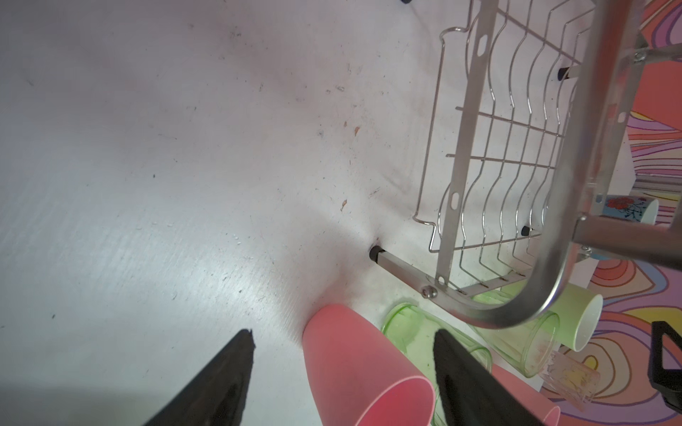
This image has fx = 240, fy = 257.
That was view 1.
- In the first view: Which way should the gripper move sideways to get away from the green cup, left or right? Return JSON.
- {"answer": "left"}
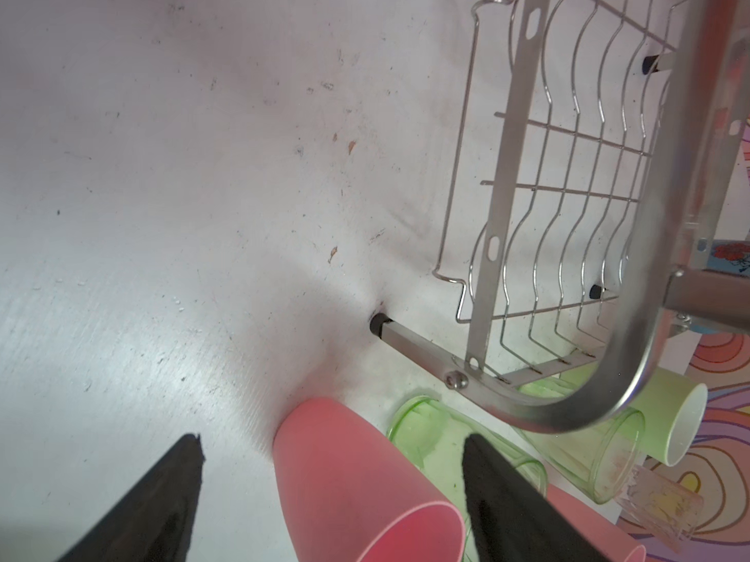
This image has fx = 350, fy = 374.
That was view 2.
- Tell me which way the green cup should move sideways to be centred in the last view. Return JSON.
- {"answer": "left"}
